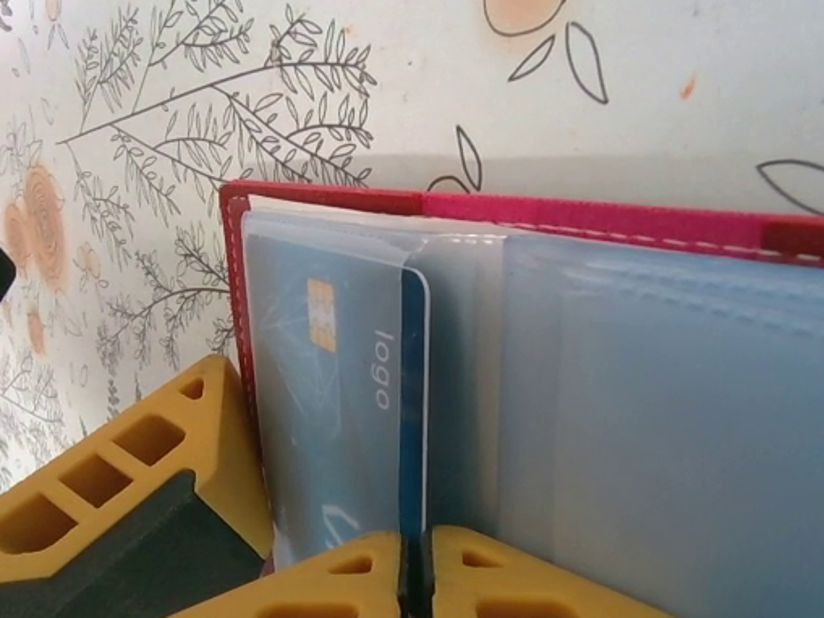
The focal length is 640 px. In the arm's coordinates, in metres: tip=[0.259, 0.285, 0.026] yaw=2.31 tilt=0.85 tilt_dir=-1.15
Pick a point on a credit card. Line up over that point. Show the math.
Credit card: at (339, 413)
Going straight down, the gripper lands at: (474, 531)
Gap right in the picture: about -0.021 m
Gap up in the picture: about 0.017 m
Picture right, in the arm's axes = (cos(yaw), sin(yaw)) = (cos(2.31), sin(2.31)) = (-0.674, 0.739)
Picture up, in the arm's axes = (-sin(yaw), cos(yaw)) = (-0.739, -0.674)
Move = gap right * picture right + gap up * picture up = -0.021 * (-0.674, 0.739) + 0.017 * (-0.739, -0.674) = (0.002, -0.027) m
New position = tip + move = (0.259, 0.285) + (0.002, -0.027) = (0.261, 0.258) m
Length of the move = sqrt(0.002^2 + (-0.027)^2) = 0.027 m
Lined up already (within 0.02 m)? 0.027 >= 0.02, so no
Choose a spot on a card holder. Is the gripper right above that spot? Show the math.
Card holder: at (590, 217)
Going straight down, the gripper lands at: (474, 531)
Gap right in the picture: about 0.020 m
Gap up in the picture: about 0.050 m
Picture right, in the arm's axes = (cos(yaw), sin(yaw)) = (cos(2.31), sin(2.31)) = (-0.674, 0.739)
Picture up, in the arm's axes = (-sin(yaw), cos(yaw)) = (-0.739, -0.674)
Move = gap right * picture right + gap up * picture up = 0.020 * (-0.674, 0.739) + 0.050 * (-0.739, -0.674) = (-0.050, -0.019) m
New position = tip + move = (0.259, 0.285) + (-0.050, -0.019) = (0.209, 0.266) m
Length of the move = sqrt((-0.050)^2 + (-0.019)^2) = 0.053 m
Lined up (within 0.02 m)? 0.053 >= 0.02, so no
